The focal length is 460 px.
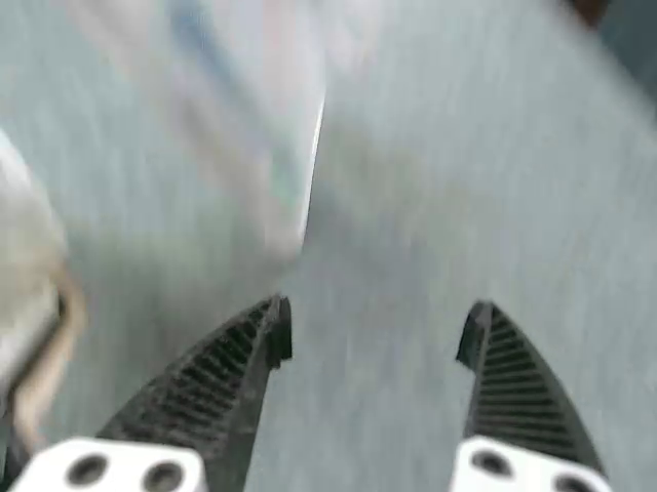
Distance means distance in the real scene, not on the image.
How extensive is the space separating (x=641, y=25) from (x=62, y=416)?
37.40 inches

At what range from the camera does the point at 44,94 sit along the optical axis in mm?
334

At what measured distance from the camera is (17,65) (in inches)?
13.34

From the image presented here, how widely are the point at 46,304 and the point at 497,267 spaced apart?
301 millimetres

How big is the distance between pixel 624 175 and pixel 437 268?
206 mm

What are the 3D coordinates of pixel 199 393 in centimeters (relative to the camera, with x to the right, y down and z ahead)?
(-2.5, 3.1, 9.4)

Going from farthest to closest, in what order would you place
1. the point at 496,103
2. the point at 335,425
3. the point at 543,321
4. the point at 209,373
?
the point at 496,103
the point at 543,321
the point at 335,425
the point at 209,373

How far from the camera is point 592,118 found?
42.6 centimetres

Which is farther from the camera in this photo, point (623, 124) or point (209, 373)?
point (623, 124)

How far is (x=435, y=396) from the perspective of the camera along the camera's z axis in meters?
0.304

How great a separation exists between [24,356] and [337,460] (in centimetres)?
19.0

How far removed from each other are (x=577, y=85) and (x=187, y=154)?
1.181ft

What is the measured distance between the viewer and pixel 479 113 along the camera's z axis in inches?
15.85

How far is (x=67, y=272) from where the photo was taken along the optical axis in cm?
29.1

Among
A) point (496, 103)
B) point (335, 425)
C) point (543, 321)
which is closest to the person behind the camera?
point (335, 425)

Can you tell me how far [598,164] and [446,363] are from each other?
235 millimetres

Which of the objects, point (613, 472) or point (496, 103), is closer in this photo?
point (613, 472)

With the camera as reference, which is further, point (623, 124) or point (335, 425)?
point (623, 124)

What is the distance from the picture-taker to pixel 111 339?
0.281m

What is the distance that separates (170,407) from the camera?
89 millimetres

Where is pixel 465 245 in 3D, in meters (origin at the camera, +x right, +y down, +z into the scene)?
(0.108, 0.004, 0.351)

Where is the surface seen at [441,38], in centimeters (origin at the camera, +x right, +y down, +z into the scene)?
(10.9, -18.5, 42.7)

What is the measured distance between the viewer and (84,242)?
300 millimetres
